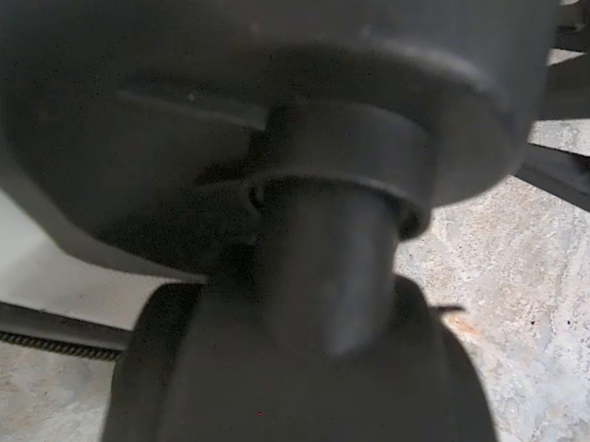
In this image, is point x=472, y=287 over 40 cm away from the camera? no
In this image, is point x=69, y=404 over 50 cm away from the camera? no
In this image, is point x=505, y=436 over 63 cm away from the camera? no
In this image, is point x=470, y=261 over 45 cm away from the camera? no
